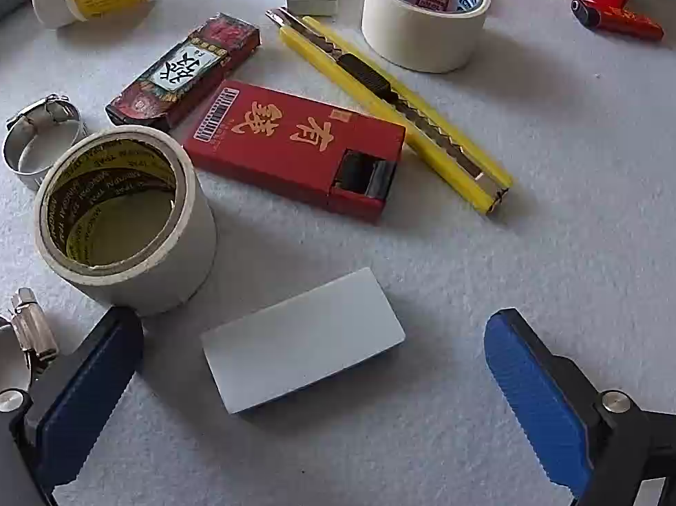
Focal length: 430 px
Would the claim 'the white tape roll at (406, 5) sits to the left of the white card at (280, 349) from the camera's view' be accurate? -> no
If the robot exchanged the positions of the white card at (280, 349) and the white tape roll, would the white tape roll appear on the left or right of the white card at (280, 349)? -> left
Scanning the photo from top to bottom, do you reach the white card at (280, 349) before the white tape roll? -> no
